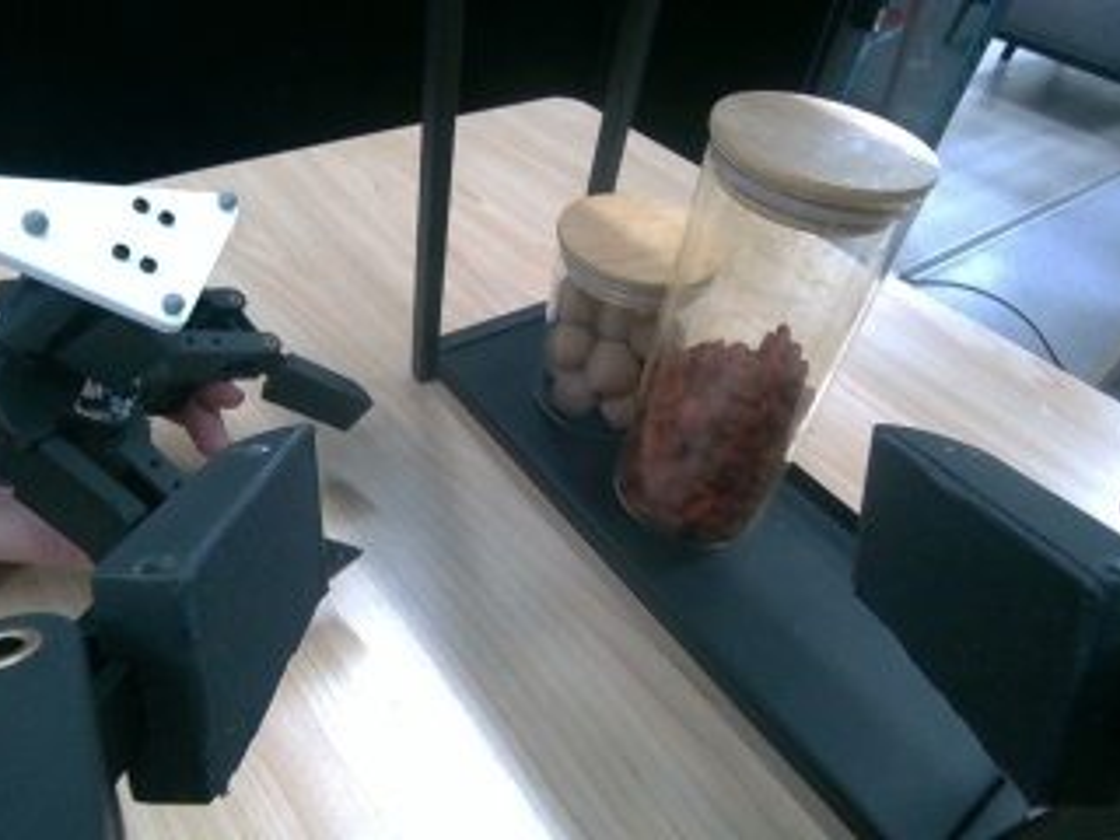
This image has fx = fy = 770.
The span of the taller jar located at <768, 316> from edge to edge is 6.0 cm.
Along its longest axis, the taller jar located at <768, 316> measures 16.1 cm.
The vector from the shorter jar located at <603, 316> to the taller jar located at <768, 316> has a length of 8.3 cm.
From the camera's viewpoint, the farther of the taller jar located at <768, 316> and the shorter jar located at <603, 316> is the shorter jar.
